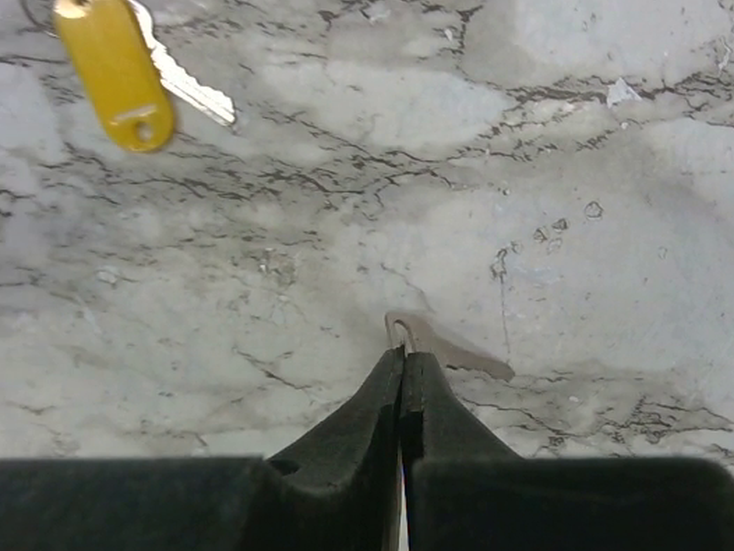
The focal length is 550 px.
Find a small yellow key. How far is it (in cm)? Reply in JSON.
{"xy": [96, 24], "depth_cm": 15.8}
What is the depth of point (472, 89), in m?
0.171
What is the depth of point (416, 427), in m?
0.091
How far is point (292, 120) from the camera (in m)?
0.172
